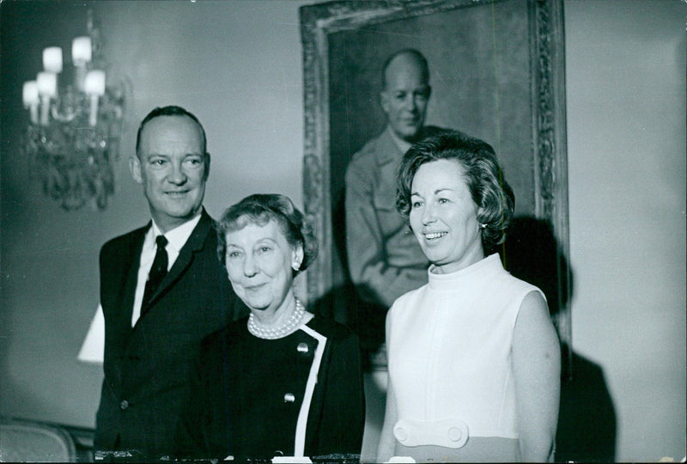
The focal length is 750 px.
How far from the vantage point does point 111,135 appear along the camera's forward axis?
3.15 metres

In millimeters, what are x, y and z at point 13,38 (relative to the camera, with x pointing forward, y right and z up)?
(3238, -1432, 840)

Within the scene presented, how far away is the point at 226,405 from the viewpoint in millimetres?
2803

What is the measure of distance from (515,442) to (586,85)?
1336 millimetres

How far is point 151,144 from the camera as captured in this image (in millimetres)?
3088

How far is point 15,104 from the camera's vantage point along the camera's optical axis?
324 centimetres

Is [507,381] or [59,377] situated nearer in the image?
[507,381]

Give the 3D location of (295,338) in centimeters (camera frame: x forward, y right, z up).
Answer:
(275, -18, -39)

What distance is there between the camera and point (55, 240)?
3.18 m

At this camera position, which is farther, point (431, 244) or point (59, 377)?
point (59, 377)

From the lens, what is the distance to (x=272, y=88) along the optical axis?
304 cm

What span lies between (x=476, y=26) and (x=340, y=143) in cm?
70

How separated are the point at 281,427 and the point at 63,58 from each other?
5.98ft

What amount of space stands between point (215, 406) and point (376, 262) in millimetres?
832

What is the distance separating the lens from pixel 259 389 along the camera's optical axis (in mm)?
2768

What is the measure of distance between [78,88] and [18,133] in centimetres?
34

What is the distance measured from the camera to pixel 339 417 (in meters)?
2.71

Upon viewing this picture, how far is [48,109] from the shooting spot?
3.23 m

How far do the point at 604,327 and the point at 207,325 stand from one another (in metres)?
1.52

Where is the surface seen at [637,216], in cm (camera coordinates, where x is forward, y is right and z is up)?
(278, 109, 6)
